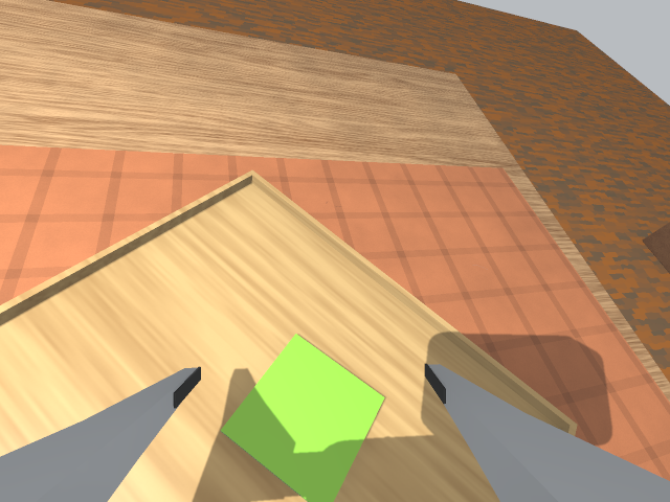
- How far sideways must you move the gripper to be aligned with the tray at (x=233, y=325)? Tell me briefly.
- From here, 0.05m left.
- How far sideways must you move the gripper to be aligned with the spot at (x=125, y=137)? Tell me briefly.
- From here, 0.15m left.
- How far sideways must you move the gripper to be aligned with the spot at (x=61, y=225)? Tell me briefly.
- From here, 0.16m left.
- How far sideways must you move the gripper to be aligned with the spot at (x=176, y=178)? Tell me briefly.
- From here, 0.11m left.
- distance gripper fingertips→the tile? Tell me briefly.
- My estimate: 0.04m.
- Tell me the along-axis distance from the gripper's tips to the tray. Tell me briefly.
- Roughly 0.05m.
